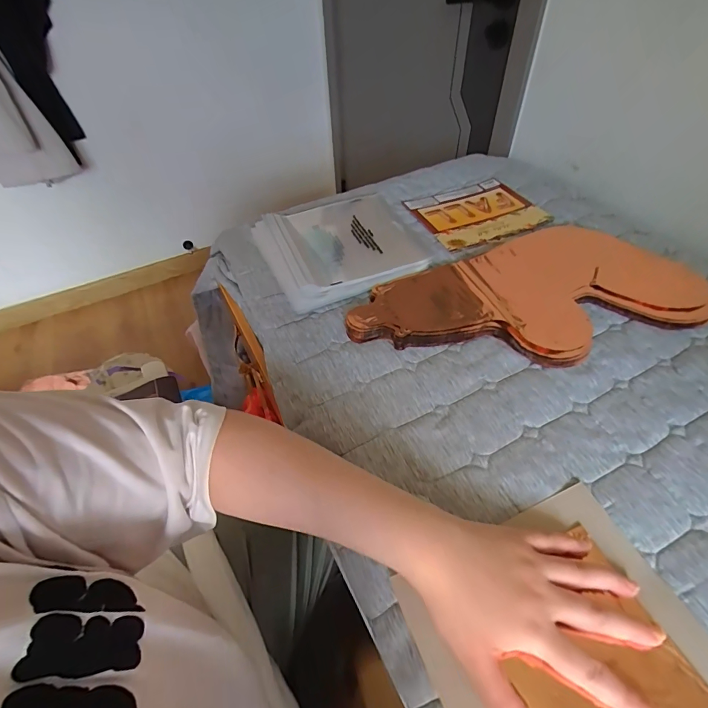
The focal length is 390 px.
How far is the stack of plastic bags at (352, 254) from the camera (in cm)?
60.2
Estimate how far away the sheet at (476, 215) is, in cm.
67.4
